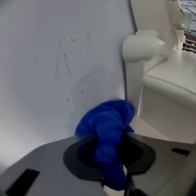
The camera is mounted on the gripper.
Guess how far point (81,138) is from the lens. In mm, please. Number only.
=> 70
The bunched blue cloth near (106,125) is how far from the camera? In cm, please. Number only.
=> 8.0
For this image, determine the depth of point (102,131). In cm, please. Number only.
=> 7.9
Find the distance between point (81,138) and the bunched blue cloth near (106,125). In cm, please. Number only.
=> 3.5
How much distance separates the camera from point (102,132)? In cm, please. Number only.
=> 7.9
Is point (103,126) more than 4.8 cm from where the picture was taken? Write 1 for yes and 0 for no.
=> 1
